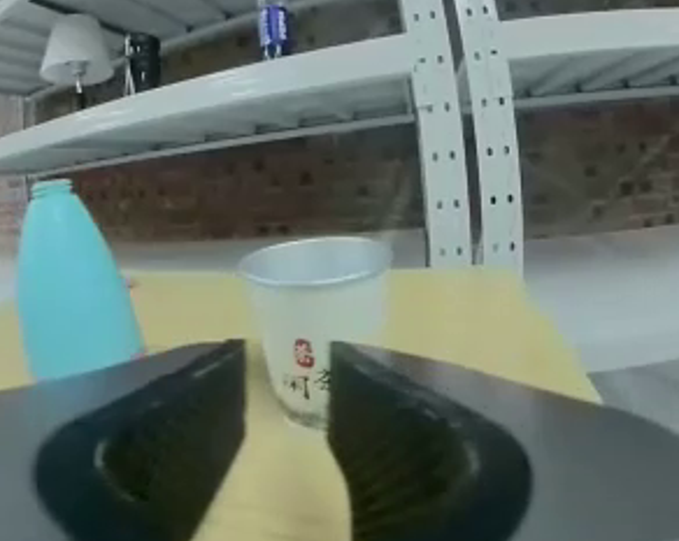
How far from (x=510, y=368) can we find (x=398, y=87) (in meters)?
0.435

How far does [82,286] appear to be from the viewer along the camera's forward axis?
18.9cm

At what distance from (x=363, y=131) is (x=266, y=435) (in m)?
0.997

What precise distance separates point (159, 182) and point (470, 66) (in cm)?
126.1

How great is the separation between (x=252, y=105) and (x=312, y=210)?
662 millimetres

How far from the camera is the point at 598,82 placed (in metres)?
0.660

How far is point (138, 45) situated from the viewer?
0.563 meters

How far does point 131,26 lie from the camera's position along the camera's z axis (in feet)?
2.788

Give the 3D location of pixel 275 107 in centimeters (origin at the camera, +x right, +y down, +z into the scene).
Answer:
(-10.8, -27.8, 55.4)

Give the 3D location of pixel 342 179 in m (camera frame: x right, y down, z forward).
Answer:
(0.014, -0.284, 1.095)

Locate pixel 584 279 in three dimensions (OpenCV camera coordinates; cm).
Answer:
(49.2, 4.1, 66.7)

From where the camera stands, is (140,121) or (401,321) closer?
(401,321)

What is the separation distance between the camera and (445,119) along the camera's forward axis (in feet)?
1.288

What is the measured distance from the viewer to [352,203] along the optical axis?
1113 millimetres

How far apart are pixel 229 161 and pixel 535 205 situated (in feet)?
3.352

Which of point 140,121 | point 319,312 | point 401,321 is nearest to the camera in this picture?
point 319,312

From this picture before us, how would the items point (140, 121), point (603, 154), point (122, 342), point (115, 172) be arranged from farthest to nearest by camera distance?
point (115, 172), point (603, 154), point (140, 121), point (122, 342)

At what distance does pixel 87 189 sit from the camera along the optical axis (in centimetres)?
137.0

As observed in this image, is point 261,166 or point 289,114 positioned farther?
point 261,166

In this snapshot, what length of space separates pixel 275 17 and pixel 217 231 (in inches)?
35.06

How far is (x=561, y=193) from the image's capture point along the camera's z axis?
0.974 metres

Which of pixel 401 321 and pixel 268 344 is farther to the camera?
pixel 401 321

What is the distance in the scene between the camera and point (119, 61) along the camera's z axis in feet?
3.450
